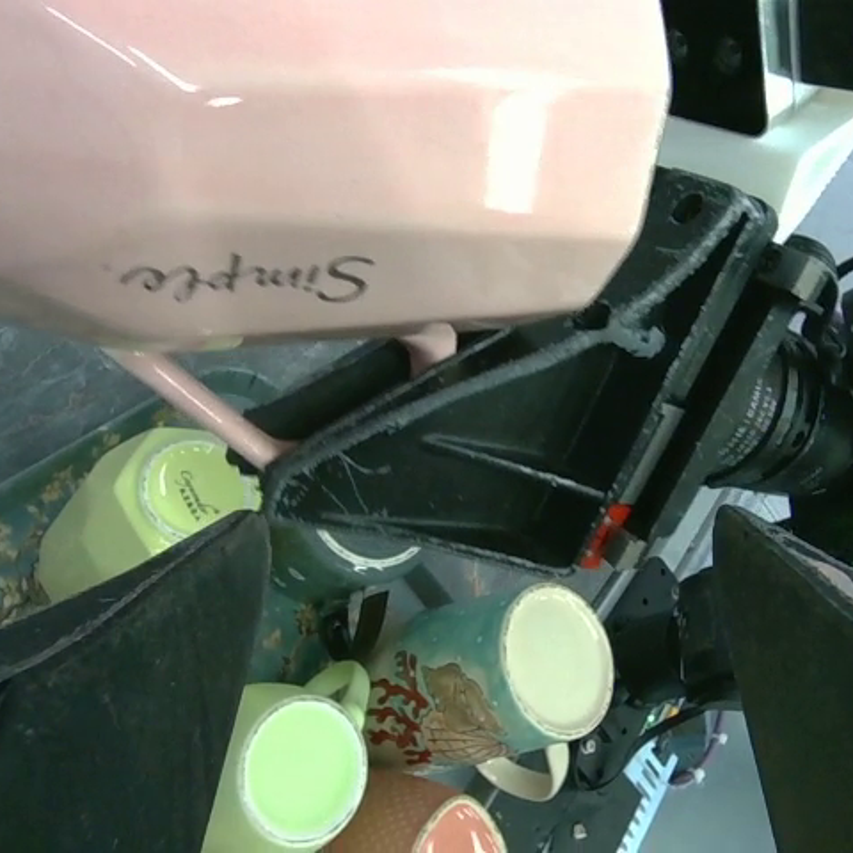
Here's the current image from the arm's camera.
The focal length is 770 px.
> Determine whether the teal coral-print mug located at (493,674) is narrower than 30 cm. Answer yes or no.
yes
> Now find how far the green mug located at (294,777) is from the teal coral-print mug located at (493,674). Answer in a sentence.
The real-world distance between the teal coral-print mug located at (493,674) and the green mug located at (294,777) is approximately 9.6 cm.
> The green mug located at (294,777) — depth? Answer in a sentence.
Seen from the camera, the green mug located at (294,777) lies at a depth of 30.6 cm.
